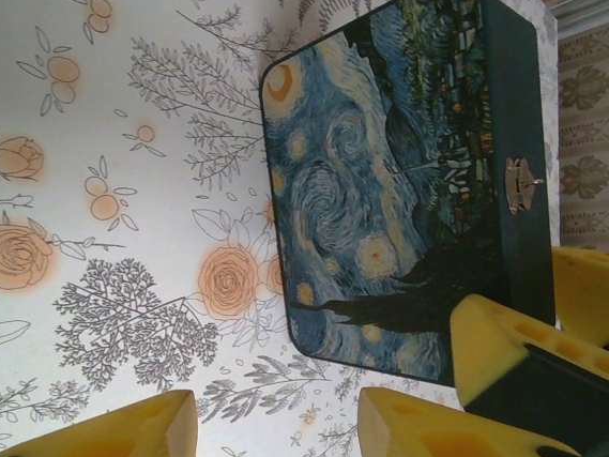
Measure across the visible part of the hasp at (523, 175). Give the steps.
Real size ≈ 2.2 cm
Edges: (523, 157), (523, 210)
Size in pixels = 210 - 157 = 53 px
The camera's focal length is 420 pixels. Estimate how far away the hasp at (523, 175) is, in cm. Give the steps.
Distance = focal length × real size / size in pixels = 420 × 2.2 / 53 = 17.4 cm
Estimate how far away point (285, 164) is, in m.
0.24
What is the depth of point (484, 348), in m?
0.15
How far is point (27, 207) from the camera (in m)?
0.17
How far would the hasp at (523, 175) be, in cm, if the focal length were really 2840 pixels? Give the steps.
Distance = focal length × real size / size in pixels = 2840 × 2.2 / 53 = 117.9 cm
